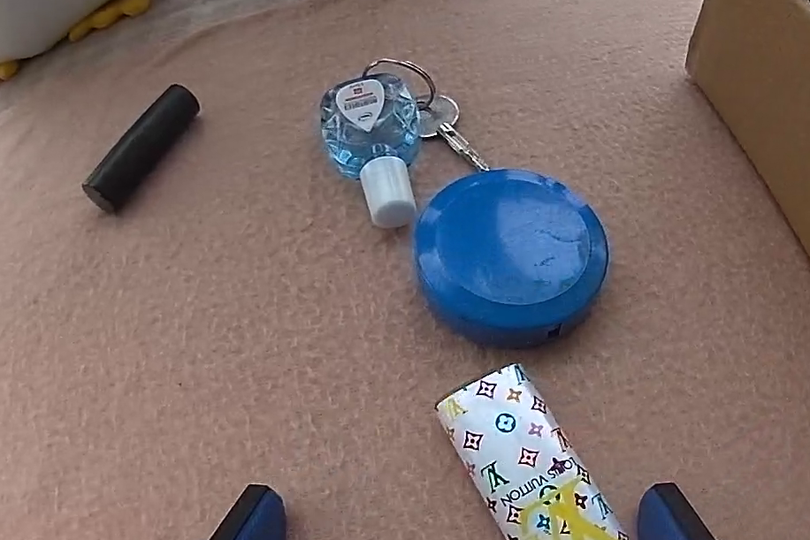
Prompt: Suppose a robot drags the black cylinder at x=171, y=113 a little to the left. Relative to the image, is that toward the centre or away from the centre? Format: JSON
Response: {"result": "away from the centre"}

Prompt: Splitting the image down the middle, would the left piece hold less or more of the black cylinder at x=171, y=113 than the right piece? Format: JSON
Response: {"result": "more"}

